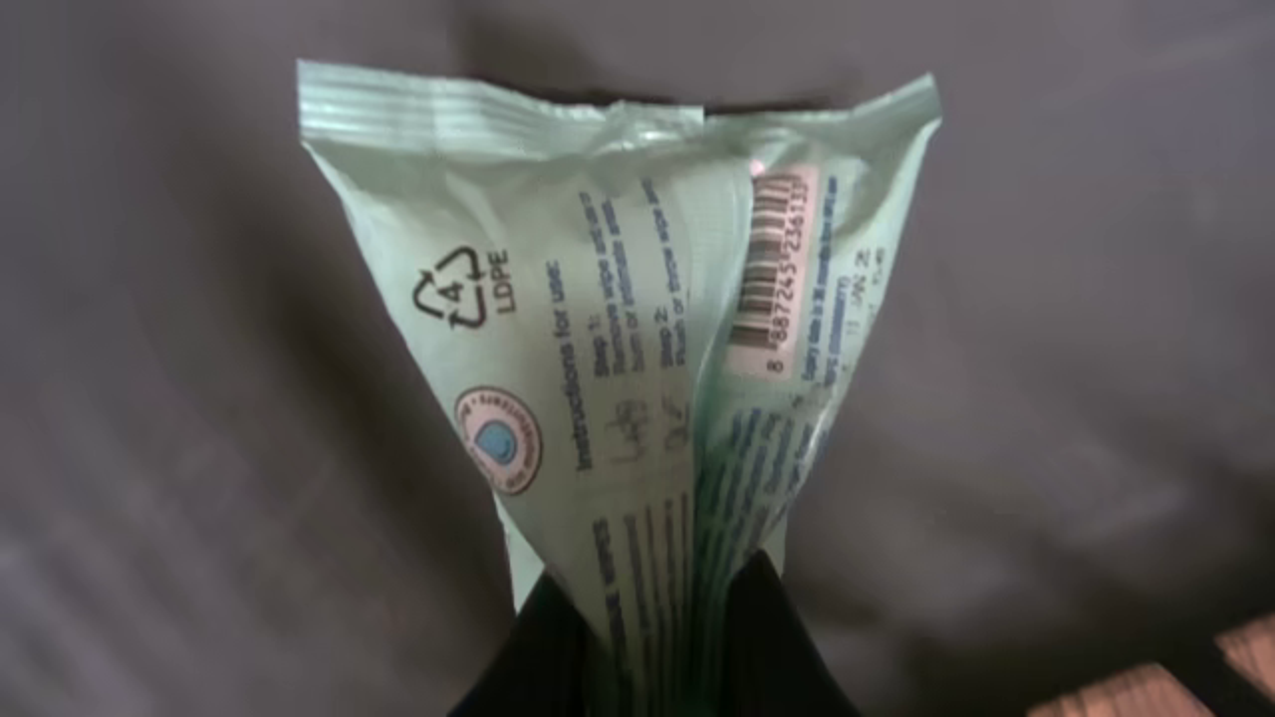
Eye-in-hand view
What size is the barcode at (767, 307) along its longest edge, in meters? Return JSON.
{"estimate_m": 0.032}
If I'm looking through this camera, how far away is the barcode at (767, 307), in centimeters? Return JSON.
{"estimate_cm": 9.1}
